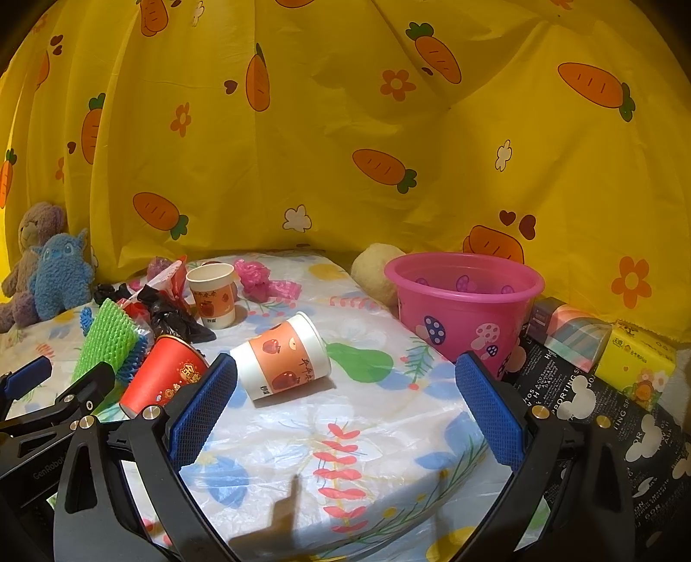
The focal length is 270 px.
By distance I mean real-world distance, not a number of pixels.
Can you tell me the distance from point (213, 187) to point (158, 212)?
0.586ft

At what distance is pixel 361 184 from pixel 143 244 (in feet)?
1.841

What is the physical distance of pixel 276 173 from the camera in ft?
1.603

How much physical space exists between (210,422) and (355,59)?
2.254 feet

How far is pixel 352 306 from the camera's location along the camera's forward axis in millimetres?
411

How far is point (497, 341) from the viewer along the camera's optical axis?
0.289m

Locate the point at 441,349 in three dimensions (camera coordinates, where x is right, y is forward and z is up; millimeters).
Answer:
(123, 313, -84)

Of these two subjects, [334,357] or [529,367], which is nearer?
[334,357]

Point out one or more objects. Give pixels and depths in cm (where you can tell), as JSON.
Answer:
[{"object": "orange-and-white cup", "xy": [283, 357], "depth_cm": 22.2}, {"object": "pink bucket", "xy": [464, 302], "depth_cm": 27.2}, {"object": "black printed box", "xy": [605, 411]}, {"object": "beige ball", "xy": [376, 270], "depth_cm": 54.6}]

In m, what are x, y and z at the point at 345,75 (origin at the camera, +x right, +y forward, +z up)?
(0.006, 0.493, 0.492)

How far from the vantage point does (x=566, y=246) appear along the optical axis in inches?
14.25

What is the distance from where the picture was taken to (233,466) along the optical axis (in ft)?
0.529

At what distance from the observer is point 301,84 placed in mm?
503

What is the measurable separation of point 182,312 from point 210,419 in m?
0.289

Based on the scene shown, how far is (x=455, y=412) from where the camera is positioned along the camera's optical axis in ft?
0.695

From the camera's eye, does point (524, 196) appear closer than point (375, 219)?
Yes

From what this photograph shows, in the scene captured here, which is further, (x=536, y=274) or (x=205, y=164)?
(x=205, y=164)

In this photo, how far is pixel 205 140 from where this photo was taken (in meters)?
0.446
